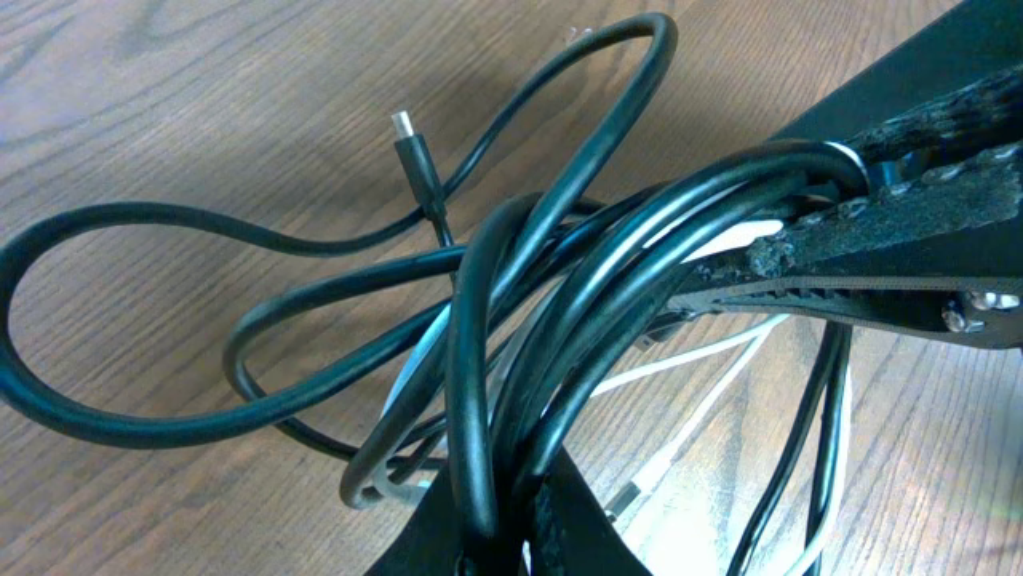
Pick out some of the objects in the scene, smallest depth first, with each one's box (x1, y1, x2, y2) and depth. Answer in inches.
- white cable: [631, 325, 774, 494], 10.9 in
- white cable: [591, 315, 788, 397], 11.5 in

